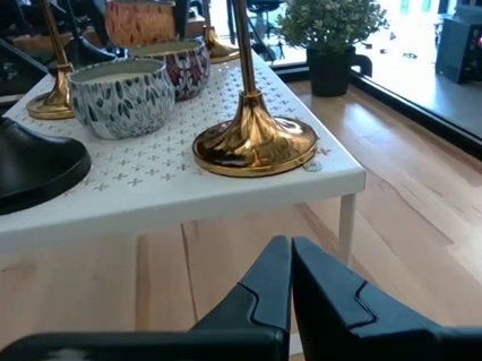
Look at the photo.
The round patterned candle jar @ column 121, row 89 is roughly 0.056 m across.
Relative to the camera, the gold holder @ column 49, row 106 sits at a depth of 0.259 m.
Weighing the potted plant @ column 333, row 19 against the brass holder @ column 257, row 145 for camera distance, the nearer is the brass holder.
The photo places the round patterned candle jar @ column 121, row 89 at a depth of 0.195 m.
